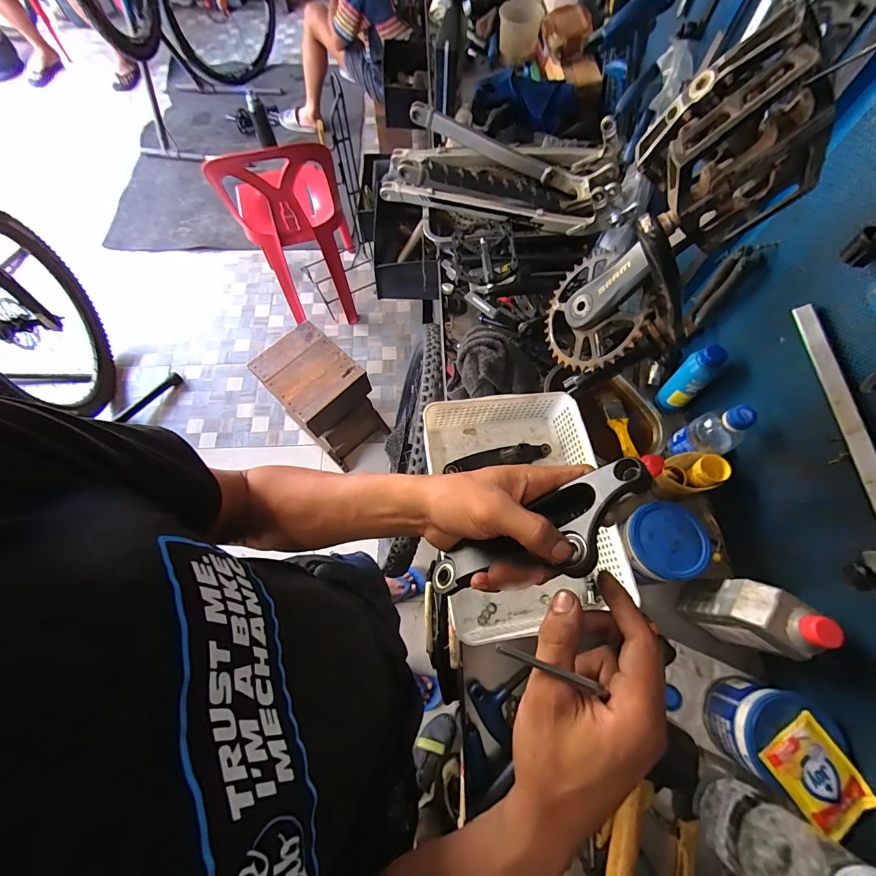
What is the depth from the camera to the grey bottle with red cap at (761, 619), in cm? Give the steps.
Opposite edges: (681, 596), (845, 640)
True size across the view ≈ 21.3 cm
Size in pixels = √((845 − 681)² + (640 − 596)²) = 170 px
Focal length ≈ 390 px
Depth = focal length × true size / size in pixels = 390 × 21.3 / 170 = 48.9 cm
